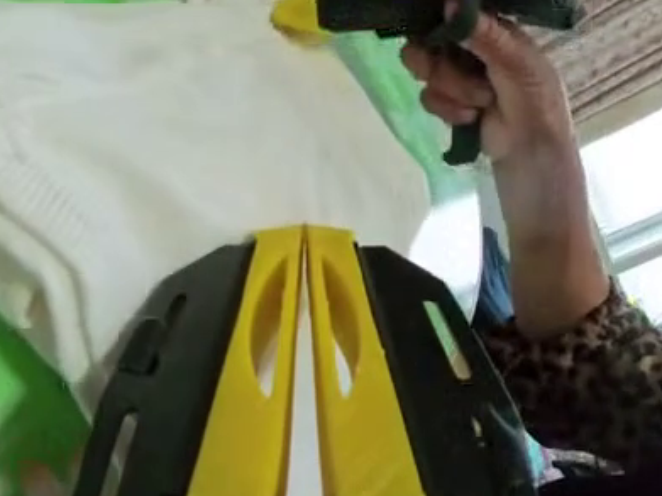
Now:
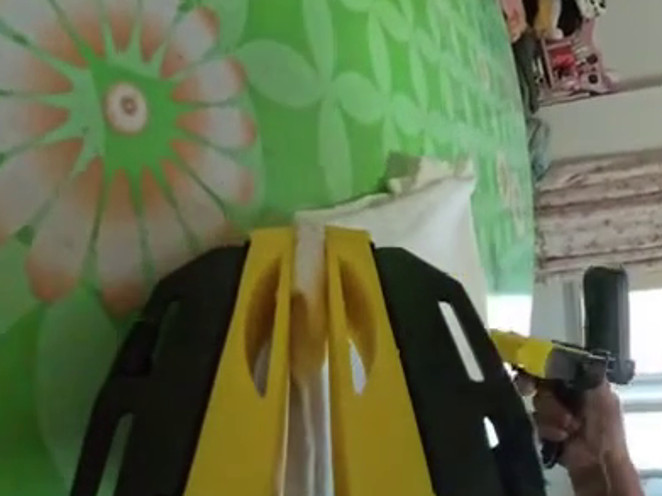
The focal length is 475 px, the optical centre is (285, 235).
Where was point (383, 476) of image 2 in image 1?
moved
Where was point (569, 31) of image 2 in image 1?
out of view
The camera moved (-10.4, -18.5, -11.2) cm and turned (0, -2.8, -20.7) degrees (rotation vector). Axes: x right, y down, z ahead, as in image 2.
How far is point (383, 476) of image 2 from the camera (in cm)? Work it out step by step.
In image 1: it moved, so can't triangulate
Depth by eye ≈ 6.6 cm
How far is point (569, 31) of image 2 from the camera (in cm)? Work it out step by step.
In image 1: out of view, so can't triangulate
Depth by eye ≈ 174.5 cm
